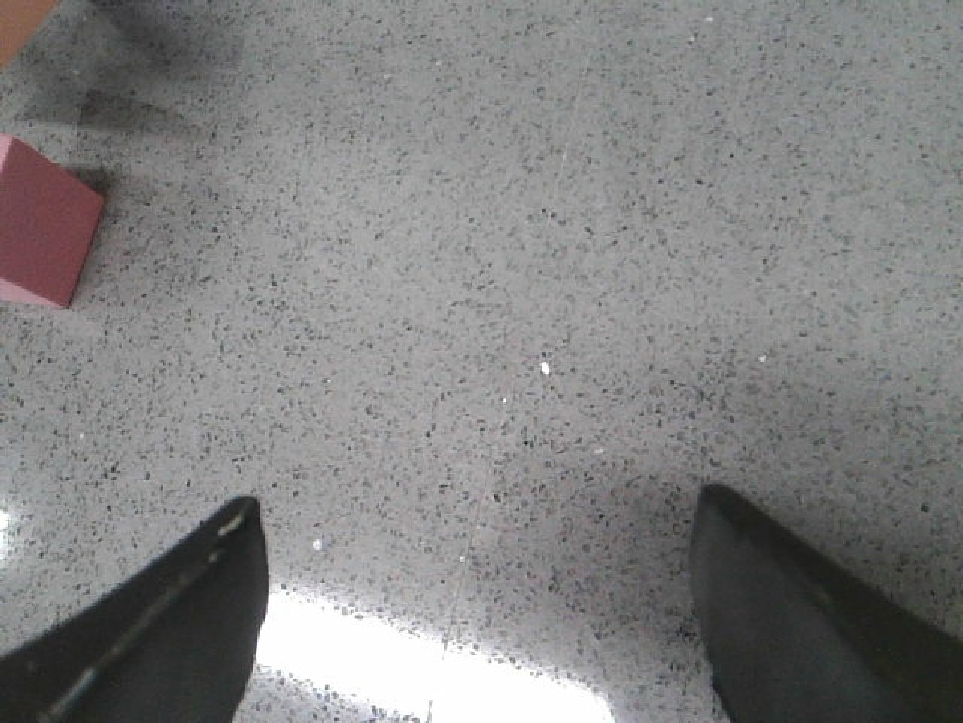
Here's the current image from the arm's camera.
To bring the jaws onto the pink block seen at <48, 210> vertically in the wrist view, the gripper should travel 0.9 centimetres up.
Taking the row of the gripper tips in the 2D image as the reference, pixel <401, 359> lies above it.
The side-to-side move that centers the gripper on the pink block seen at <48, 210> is 19.9 centimetres left.
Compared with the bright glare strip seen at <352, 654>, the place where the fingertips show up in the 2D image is higher.
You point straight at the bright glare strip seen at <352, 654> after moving 5.1 centimetres left and 14.0 centimetres down.
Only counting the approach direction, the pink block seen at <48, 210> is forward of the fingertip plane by 23.9 centimetres.
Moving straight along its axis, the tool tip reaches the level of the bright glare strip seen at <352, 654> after 12.7 centimetres.
